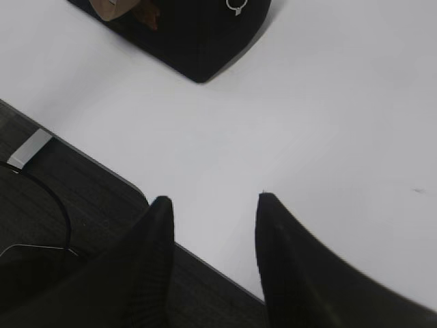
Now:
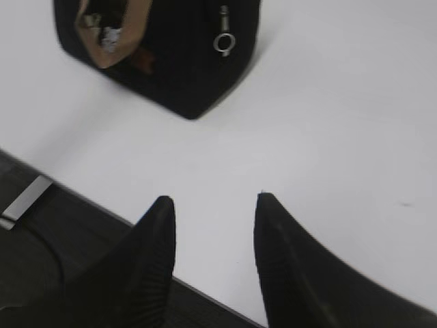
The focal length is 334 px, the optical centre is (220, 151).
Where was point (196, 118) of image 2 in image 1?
[205, 82]
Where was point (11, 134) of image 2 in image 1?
[10, 87]
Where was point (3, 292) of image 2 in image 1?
[11, 233]
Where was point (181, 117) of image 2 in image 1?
[188, 79]
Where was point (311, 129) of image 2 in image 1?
[325, 100]
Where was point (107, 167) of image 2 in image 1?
[109, 128]
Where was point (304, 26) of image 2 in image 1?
out of view
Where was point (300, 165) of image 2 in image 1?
[309, 139]
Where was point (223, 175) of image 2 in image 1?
[229, 145]
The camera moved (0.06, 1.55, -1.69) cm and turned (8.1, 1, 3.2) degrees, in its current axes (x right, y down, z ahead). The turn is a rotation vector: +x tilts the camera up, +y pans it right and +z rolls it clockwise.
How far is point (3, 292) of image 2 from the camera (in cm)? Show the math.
Match in image 1: (11, 233)
Lens distortion: small
Corrected for the turn = (11, 233) rotated by (-8.1, -1, -3.2) degrees = (-1, 299)
Parallax in y = 299 - 292 = 7 px, too small to triangulate
Estimated depth ≈ 105.7 cm
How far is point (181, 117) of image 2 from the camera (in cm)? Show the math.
Match in image 1: (188, 79)
Lens distortion: small
Corrected for the turn = (188, 79) rotated by (-8.1, -1, -3.2) degrees = (180, 129)
Parallax in y = 129 - 117 = 12 px
Pixels from centre = 129 - 151 = -22 px
Depth = (focal length × move down - pixels from centre × move ahead) / parallax = (334 × 1.55 - (-22) × (-1.69)) / 12 = (517.7 - 37.18) / 12 = 480.52 / 12 = 40.0 cm
